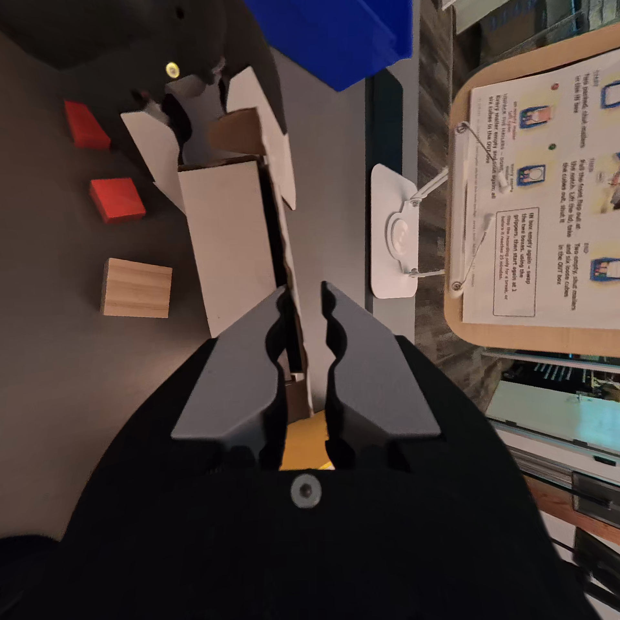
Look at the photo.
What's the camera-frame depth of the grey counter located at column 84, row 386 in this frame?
It's roughly 19.6 cm from the lens.

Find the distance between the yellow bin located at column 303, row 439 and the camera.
Around 28.5 cm.

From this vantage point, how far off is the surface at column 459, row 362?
Somewhere near 287.8 cm.

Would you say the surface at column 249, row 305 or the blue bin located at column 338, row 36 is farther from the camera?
It would be the blue bin located at column 338, row 36.

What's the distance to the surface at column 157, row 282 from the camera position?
Its depth is about 19.2 cm.

